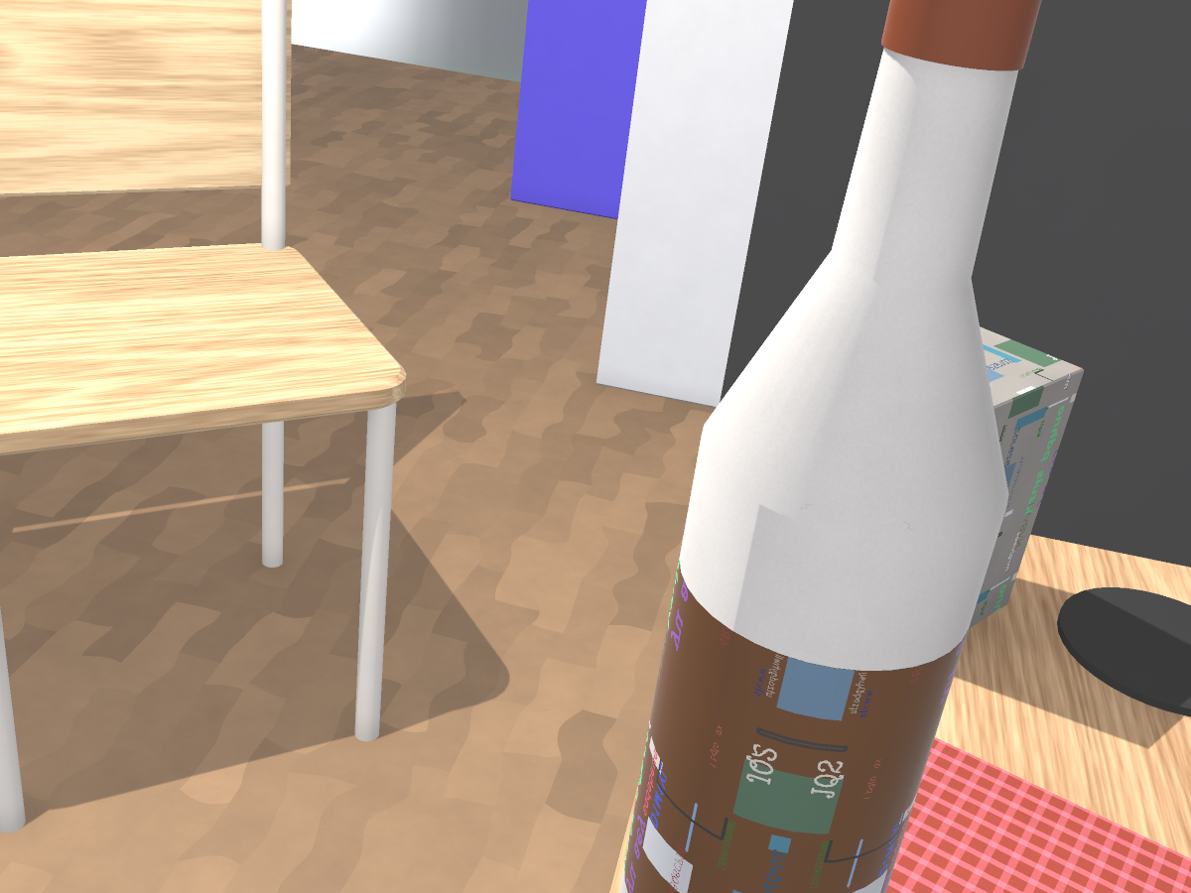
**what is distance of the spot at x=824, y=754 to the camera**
Roughly 0.31 m.

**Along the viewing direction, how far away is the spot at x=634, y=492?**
Roughly 2.05 m.

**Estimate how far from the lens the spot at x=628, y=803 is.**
Roughly 1.41 m.

